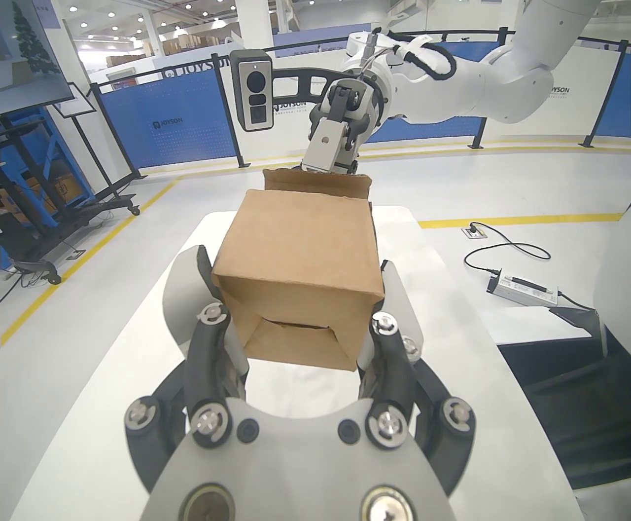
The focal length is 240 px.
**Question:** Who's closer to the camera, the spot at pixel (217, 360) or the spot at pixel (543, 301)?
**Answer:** the spot at pixel (217, 360)

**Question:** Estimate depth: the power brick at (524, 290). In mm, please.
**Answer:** 1046 mm

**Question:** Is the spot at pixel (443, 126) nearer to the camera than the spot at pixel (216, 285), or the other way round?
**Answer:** the spot at pixel (216, 285)

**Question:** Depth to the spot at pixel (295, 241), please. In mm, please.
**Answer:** 116 mm

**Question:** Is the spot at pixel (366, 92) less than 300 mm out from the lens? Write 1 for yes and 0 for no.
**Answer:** 1

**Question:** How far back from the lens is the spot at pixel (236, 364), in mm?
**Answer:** 90 mm

